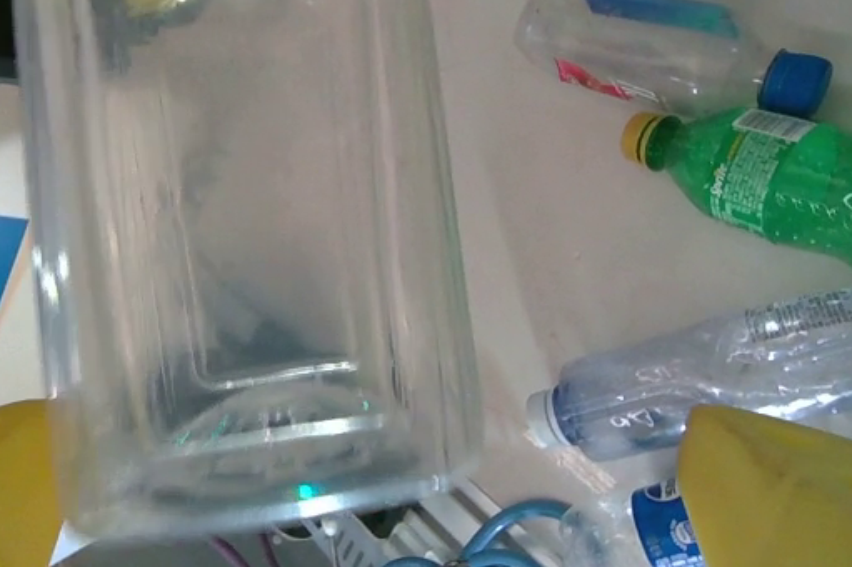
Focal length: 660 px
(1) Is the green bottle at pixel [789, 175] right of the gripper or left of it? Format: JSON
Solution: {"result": "right"}
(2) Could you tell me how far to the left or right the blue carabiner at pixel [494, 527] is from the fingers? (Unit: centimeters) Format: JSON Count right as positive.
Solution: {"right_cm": 7.4}
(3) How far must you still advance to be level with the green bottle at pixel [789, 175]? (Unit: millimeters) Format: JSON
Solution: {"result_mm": 195}
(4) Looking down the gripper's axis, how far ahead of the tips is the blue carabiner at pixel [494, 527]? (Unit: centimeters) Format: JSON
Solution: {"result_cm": 19.8}
